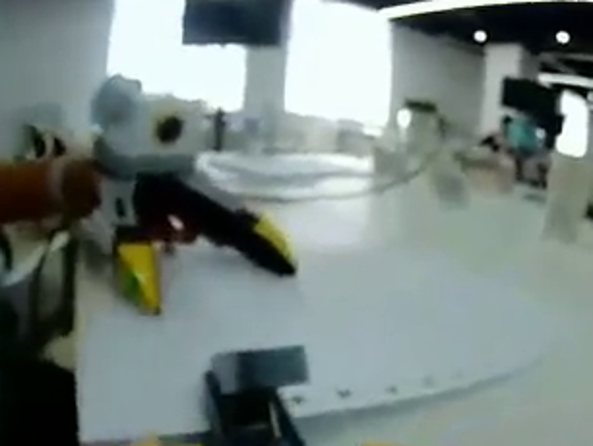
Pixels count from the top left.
1. From the camera, how far is the white paper sheet at [328, 326], in m? Format: JSON
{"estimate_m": 0.24}
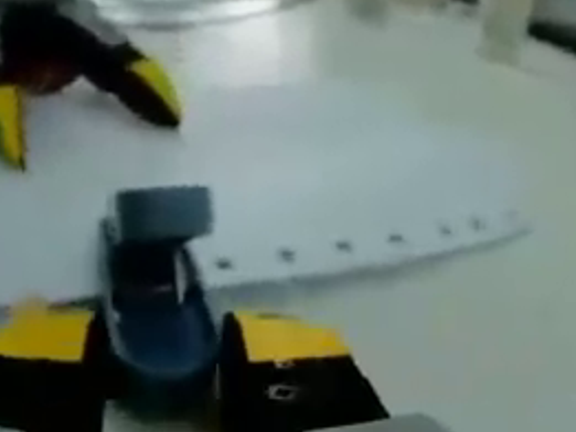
2. From the camera, how far is the small blue hole punch at [160, 289], in m? Format: JSON
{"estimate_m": 0.12}
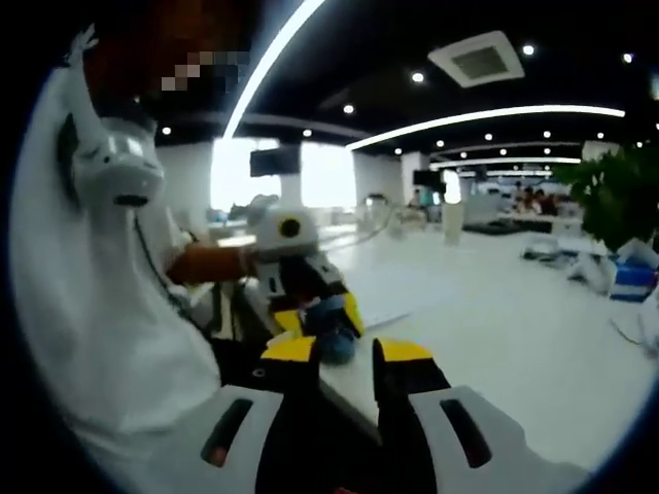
3. From the camera, how far is point [206, 257], in m? Format: JSON
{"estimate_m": 0.36}
